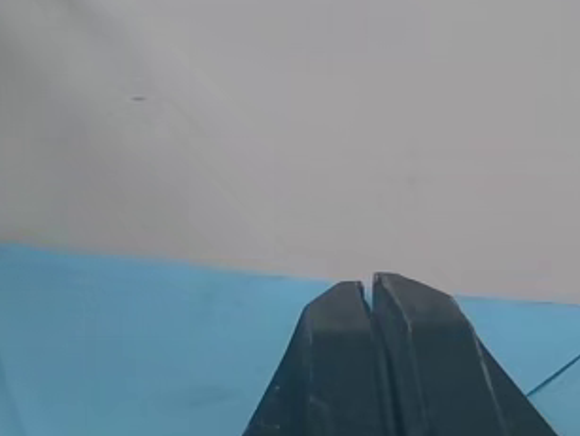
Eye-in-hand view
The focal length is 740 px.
From the camera, how far is point (99, 119) in centimeters? Digits only. -> 13.5
What is the distance between the camera and point (446, 359) in centimeters? Digits only. -> 7.0
I want to know how far point (361, 382) is from the camera. In centimeters, please. Digits only. -> 6.8
Compute the depth of point (384, 418) in camera coordinates. In centimeters, please. Digits only. -> 6.5
From the camera, how far is point (399, 280) in centimeters? Digits only. -> 8.7
